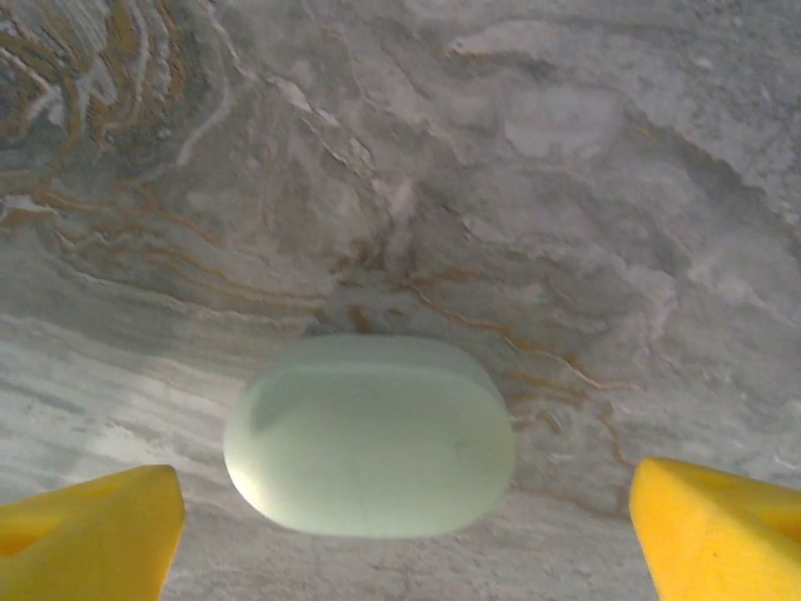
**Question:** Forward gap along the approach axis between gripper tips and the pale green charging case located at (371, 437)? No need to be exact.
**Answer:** Something like 1 cm.

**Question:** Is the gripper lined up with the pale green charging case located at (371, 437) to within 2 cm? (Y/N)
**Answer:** Y

